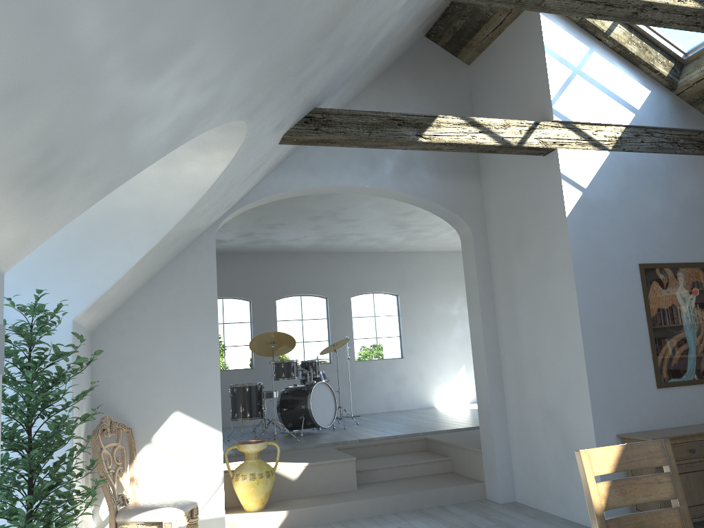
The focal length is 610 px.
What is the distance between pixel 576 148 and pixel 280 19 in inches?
146

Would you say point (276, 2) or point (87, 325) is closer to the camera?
point (276, 2)

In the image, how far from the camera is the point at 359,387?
430 inches

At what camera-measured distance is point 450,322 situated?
1168 cm

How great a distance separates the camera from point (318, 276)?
11051mm

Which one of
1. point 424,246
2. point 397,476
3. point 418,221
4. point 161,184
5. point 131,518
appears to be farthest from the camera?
point 424,246

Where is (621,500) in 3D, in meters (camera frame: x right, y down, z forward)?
(1.10, 0.97, 2.50)

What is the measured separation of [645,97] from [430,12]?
2122 mm

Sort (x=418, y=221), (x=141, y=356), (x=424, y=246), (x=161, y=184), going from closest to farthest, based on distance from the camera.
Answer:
(x=161, y=184) → (x=141, y=356) → (x=418, y=221) → (x=424, y=246)

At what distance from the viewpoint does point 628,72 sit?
555 cm

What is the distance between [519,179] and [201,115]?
154 inches

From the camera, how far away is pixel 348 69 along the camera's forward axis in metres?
4.34

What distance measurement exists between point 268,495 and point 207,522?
2.30 ft

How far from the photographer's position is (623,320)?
5.06 m

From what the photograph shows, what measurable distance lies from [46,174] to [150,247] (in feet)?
7.65

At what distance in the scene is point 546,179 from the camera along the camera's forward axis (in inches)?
209

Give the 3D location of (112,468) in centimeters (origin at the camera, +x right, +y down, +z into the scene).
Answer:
(-191, 163, 487)

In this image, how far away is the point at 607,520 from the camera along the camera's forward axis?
2422 mm

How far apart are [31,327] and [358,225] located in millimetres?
6273

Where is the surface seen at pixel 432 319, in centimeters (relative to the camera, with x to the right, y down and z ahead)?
(153, 105, 1158)

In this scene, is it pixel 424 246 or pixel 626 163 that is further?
pixel 424 246

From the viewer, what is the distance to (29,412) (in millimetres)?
3143

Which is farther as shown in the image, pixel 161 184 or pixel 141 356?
pixel 141 356
